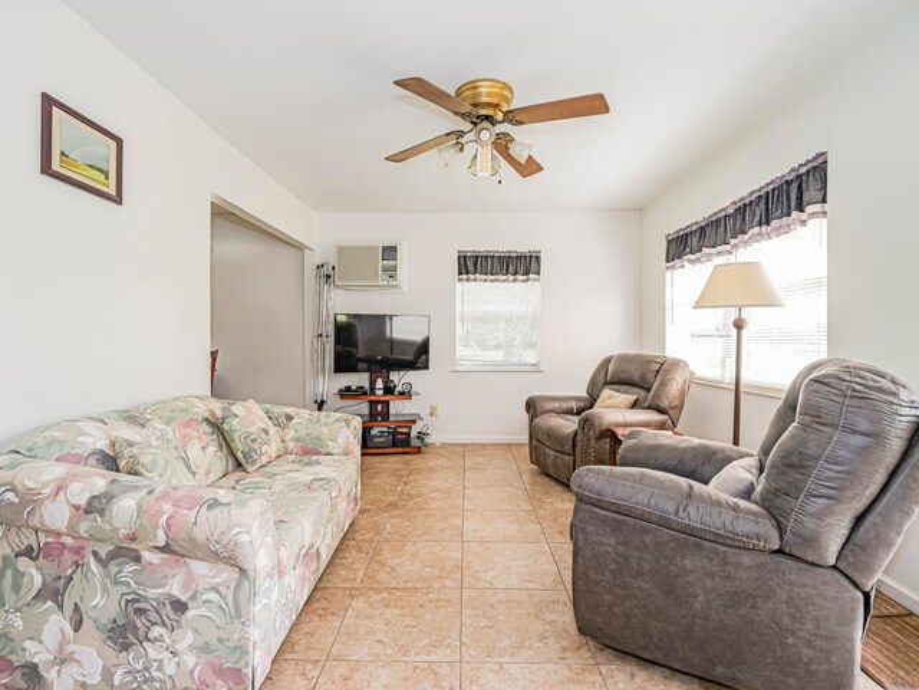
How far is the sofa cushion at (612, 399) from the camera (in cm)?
381.0
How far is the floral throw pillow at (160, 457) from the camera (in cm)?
175.9
